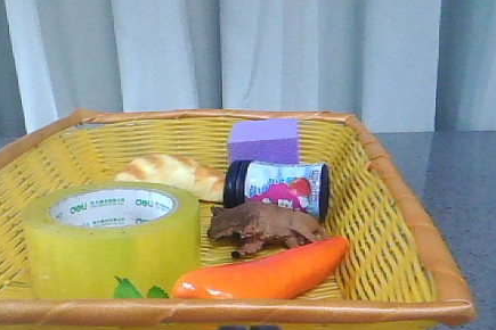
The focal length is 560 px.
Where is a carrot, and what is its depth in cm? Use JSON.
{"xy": [282, 274], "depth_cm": 31.4}
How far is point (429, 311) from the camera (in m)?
0.211
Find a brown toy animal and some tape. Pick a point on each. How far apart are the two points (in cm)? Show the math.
Brown toy animal: pixel (259, 223), depth ≈ 39.3 cm
Tape: pixel (105, 240), depth ≈ 30.8 cm
Offset in the image plane ≈ 8.7 cm
Depth offset = 39.3 - 30.8 = 8.5 cm
Distance = √(offset in the image plane² + depth offset²) = √(8.7² + 8.5²) = 12.2 cm
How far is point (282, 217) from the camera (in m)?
0.404
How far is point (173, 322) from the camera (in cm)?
21.0
